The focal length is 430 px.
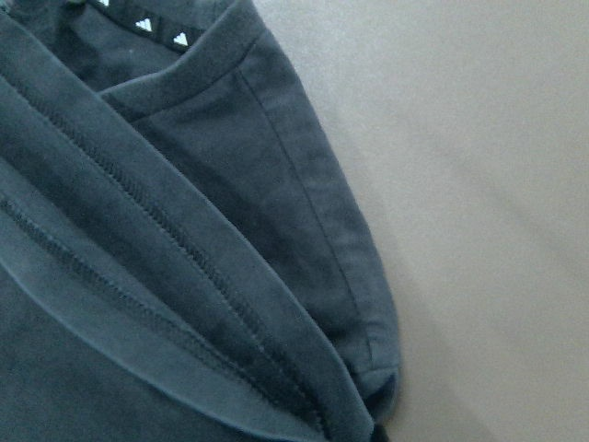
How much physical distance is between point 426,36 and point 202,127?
9.4 centimetres

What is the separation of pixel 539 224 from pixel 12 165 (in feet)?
0.68

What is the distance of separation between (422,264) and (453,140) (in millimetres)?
47

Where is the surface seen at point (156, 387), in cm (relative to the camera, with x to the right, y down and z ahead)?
(-5.3, 6.4, 16.2)

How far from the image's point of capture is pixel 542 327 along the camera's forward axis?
0.15 meters

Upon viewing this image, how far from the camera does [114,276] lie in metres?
0.17

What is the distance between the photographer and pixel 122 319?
166 mm

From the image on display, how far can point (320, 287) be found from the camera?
0.15 m

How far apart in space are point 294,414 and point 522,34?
163mm

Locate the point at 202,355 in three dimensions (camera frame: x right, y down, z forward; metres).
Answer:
(-0.035, 0.051, 0.161)

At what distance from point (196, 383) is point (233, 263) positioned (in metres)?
0.05

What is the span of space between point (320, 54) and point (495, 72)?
0.07 m

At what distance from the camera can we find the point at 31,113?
0.571 feet

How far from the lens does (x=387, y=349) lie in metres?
0.15

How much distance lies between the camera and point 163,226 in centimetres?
16.4

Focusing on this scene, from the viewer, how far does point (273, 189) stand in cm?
16.2

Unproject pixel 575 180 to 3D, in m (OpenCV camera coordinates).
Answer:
(0.099, -0.014, 0.150)

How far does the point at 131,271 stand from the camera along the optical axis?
16.8 cm
